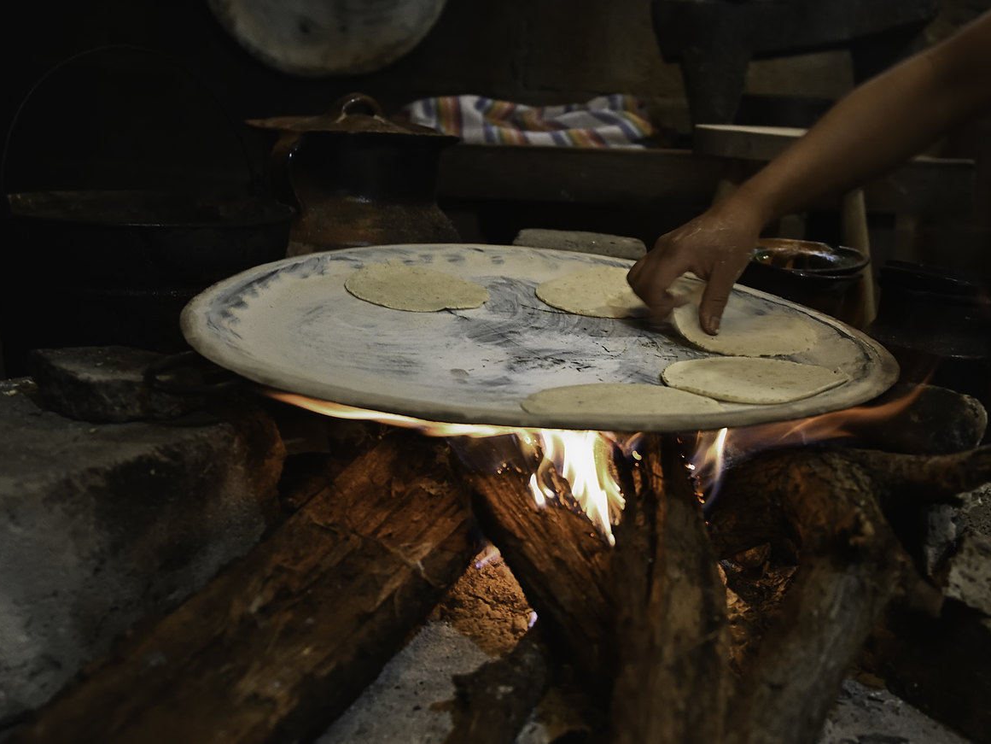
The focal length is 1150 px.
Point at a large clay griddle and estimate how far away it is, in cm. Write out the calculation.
Location: (480, 340)
Edges: (182, 319), (895, 377)
Apparent size = √((895 − 182)² + (377 − 319)²) = 715 px
Actual size ≈ 61.0 cm
Distance from the camera = focal length × actual size ÷ apparent size = 1150 × 61.0 ÷ 715 = 98.1 cm
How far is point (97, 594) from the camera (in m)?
0.83
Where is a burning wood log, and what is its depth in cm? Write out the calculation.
Location: (554, 570)
Edges: (495, 473), (610, 688)
Apparent size = √((610 − 495)² + (688 − 473)²) = 244 px
Actual size ≈ 18.5 cm
Distance from the camera = focal length × actual size ÷ apparent size = 1150 × 18.5 ÷ 244 = 87.2 cm
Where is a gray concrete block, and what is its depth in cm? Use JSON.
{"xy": [23, 538], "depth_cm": 77.4}
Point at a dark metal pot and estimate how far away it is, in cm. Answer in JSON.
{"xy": [115, 258], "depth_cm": 110.4}
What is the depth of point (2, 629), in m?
0.78
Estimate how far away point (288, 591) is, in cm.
83.6
